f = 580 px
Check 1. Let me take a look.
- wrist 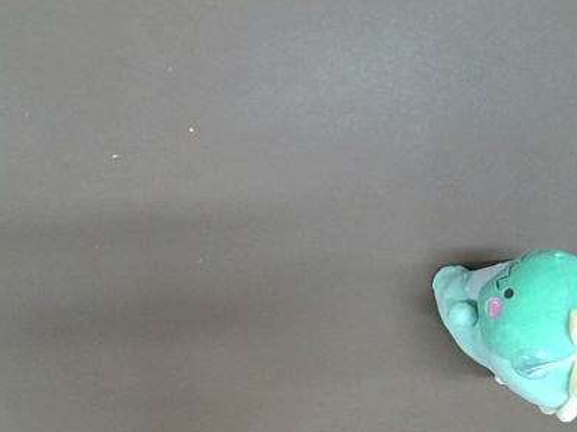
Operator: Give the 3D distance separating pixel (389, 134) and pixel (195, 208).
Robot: 8.1 inches.
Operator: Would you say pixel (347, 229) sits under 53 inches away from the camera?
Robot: Yes.
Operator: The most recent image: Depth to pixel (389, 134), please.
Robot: 22.7 inches.
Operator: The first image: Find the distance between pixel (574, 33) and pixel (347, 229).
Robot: 10.9 inches.
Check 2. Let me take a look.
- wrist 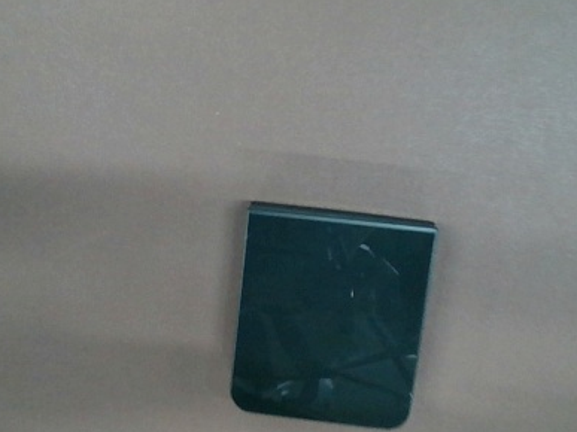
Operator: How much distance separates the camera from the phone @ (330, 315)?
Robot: 8.6 inches.
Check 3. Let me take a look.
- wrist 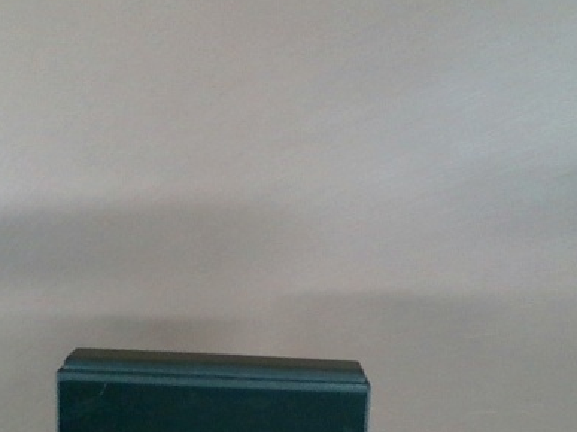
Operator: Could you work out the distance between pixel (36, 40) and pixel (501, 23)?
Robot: 7.1 inches.
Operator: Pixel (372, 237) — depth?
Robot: 9.2 inches.
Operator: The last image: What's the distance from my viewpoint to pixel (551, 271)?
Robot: 9.3 inches.
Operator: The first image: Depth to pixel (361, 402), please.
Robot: 24.3 inches.
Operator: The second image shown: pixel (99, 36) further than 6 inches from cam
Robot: Yes.
